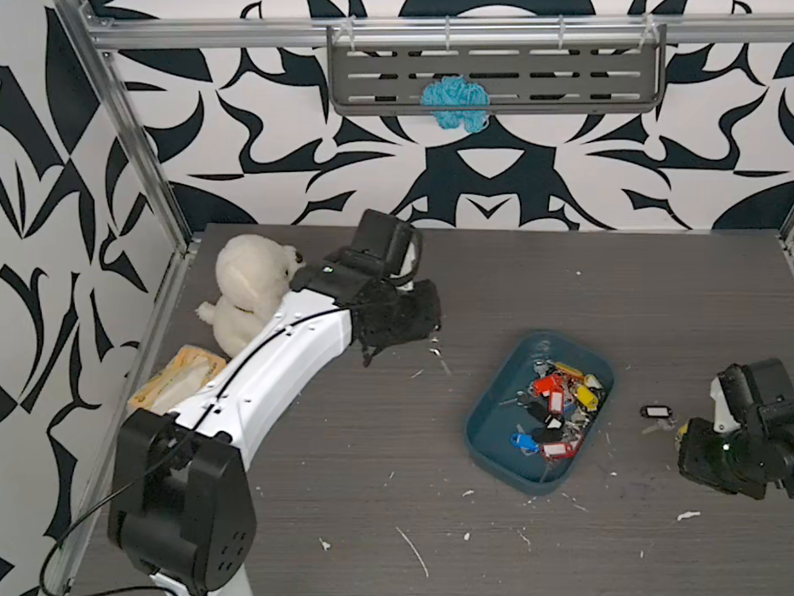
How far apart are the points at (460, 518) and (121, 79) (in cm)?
84.1
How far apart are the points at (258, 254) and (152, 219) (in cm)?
38.6
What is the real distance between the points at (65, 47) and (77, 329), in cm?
40.6
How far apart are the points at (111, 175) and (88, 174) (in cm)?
8.0
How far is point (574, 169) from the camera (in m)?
1.17
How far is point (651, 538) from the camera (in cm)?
87.5
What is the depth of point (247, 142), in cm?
110.5
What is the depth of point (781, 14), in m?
0.95
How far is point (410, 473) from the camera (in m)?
0.93
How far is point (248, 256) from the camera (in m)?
0.91
